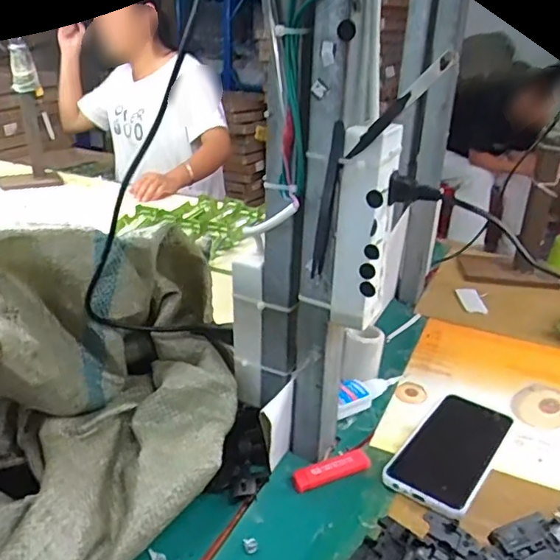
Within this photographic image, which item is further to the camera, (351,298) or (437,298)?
(437,298)

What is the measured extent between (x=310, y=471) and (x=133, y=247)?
0.867ft

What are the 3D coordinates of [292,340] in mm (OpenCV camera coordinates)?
(11, 54, 511)

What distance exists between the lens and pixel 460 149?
2578mm

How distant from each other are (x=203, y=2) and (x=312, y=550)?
135.6 centimetres

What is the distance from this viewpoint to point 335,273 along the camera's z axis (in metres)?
0.460

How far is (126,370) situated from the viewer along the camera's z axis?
0.559 meters

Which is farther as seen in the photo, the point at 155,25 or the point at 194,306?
the point at 155,25

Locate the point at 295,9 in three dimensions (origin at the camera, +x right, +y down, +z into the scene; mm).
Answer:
(11, -190, 397)

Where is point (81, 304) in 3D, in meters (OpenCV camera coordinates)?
(-0.178, 0.022, 0.505)

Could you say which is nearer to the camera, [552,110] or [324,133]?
[324,133]

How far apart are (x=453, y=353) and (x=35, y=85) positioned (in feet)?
3.506

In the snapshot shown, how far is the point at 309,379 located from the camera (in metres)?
0.511

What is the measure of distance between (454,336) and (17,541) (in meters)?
0.570

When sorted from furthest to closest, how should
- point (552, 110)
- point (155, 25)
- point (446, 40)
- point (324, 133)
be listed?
point (552, 110) > point (155, 25) > point (446, 40) > point (324, 133)

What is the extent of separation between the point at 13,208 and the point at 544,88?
1932mm

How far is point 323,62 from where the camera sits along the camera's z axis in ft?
1.316

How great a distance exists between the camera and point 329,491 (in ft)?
1.681

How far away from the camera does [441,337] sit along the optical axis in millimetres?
762

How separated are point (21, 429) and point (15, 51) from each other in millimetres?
1018

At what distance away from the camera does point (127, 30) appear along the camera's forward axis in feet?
5.172

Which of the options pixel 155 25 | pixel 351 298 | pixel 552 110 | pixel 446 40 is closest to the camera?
pixel 351 298

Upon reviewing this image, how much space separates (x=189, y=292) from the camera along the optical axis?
24.26 inches
